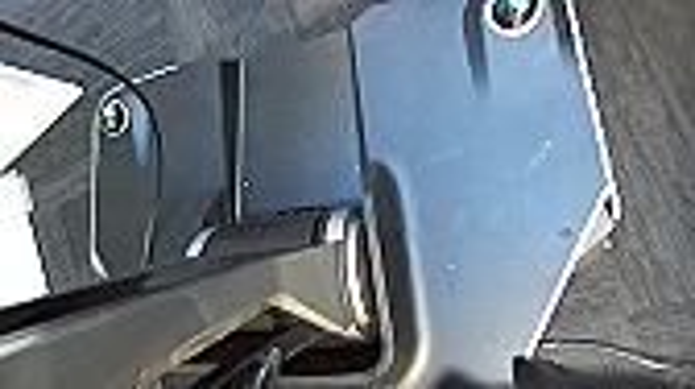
From the viewpoint of this shot, is the spot at pixel <680, 142> under 30 cm away?
[A] Yes
[B] No

B

From the viewpoint of this shot, is the spot at pixel <651, 221> under 30 cm away?
[A] No
[B] Yes

A

From the viewpoint of this shot, is the spot at pixel <639, 51> under 37 cm away?
[A] Yes
[B] No

B

